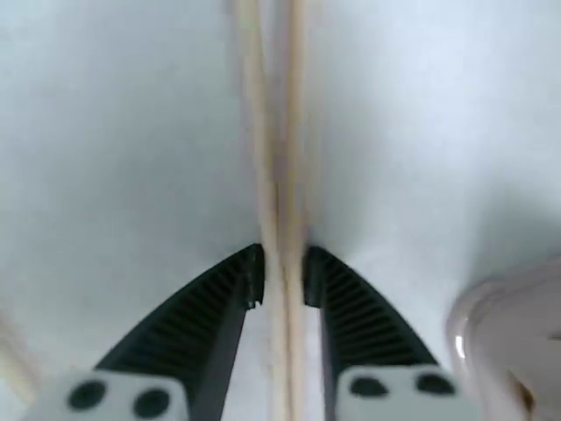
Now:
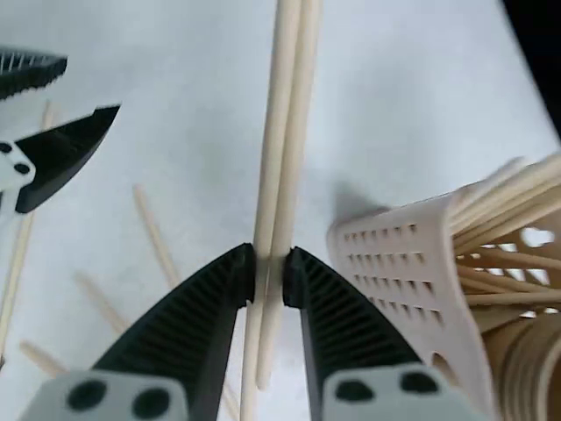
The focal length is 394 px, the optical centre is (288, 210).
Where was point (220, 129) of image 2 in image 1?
[111, 54]
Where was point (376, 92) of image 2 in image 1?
out of view
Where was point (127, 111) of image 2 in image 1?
out of view
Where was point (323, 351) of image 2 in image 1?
on the gripper
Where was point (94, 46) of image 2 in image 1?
out of view
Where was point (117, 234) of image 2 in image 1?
out of view
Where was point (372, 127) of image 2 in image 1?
out of view
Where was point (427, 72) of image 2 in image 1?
out of view
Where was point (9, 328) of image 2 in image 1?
out of view
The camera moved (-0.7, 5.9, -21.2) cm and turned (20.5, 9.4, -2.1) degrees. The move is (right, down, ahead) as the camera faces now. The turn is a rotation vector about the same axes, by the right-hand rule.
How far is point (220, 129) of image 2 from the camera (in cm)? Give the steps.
In image 1: (111, 54)
Lens distortion: small
Without the rotation = (111, 54) rotated by (-20.5, -9.4, 2.1) degrees = (48, 189)
Shift in x = 48 − 220 = -172 px
Pixels from centre = 48 − 288 = -240 px
Depth = (focal length × move right − pixels from centre × move ahead) / shift = (394 × (-0.7) − (-240) × (-21.2)) / (-172) = (-275.8 − 5088) / (-172) = -5363.8 / (-172) = 31.2 cm
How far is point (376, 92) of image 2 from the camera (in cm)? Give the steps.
In image 1: out of view, so can't triangulate
Depth by eye ≈ 34.6 cm
